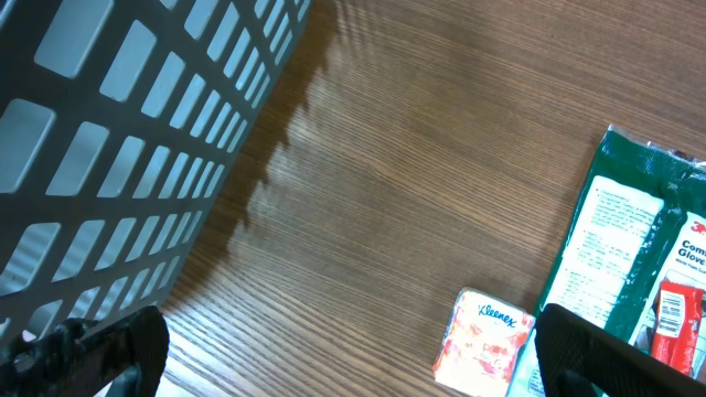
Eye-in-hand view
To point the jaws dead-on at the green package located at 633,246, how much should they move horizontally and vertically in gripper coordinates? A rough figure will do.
Right by 9 in and down by 3 in.
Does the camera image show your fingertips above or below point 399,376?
Above.
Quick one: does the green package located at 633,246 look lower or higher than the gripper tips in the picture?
Higher.
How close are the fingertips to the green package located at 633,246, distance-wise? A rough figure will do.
11 in.
